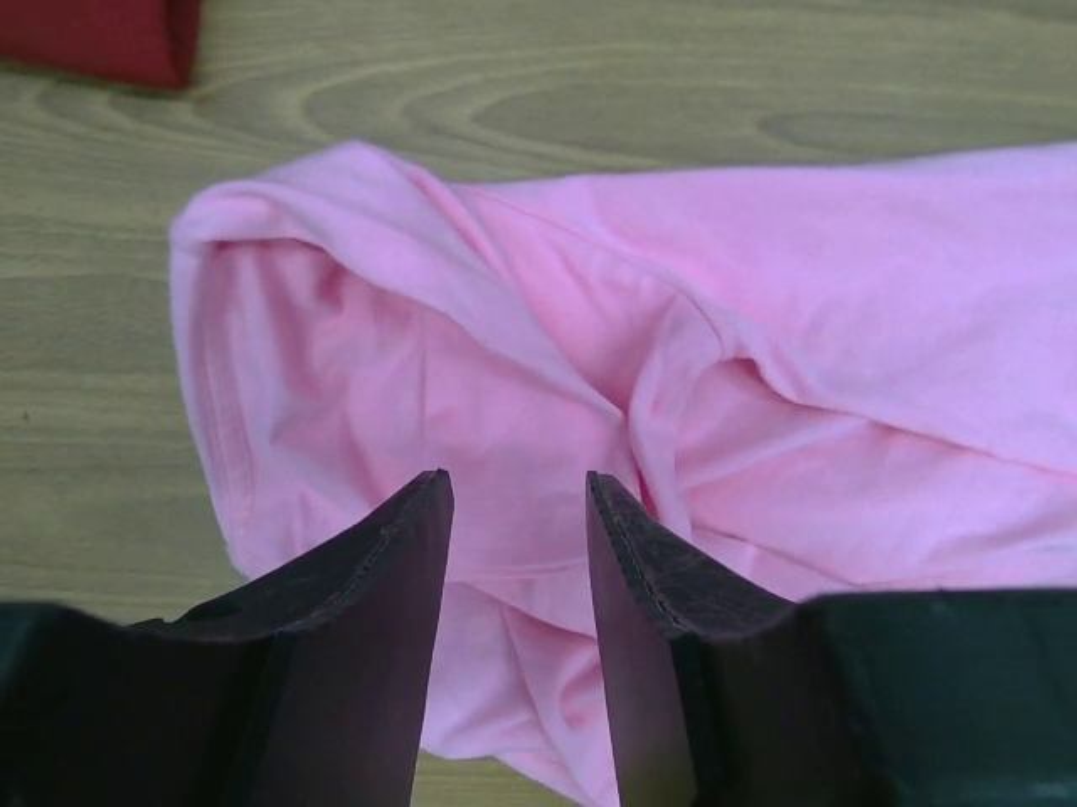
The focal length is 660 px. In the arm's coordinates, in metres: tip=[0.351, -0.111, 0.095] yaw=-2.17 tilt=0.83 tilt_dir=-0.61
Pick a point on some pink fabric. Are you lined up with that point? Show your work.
Pink fabric: at (825, 357)
Going straight down, the gripper lands at: (523, 451)
Gap right in the picture ≈ 0.098 m
Gap up in the picture ≈ 0.030 m
Picture right, in the arm's axes = (cos(yaw), sin(yaw)) = (cos(-2.17), sin(-2.17)) = (-0.564, -0.826)
Picture up, in the arm's axes = (-sin(yaw), cos(yaw)) = (0.826, -0.564)
Move = gap right × picture right + gap up × picture up = 0.098 × (-0.564, -0.826) + 0.030 × (0.826, -0.564) = (-0.030, -0.098) m
New position = tip + move = (0.351, -0.111) + (-0.030, -0.098) = (0.321, -0.209) m
Distance to move = √((-0.030)² + (-0.098)²) = 0.102 m
Lined up (within 0.02 m)? 0.102 ≥ 0.02, so no
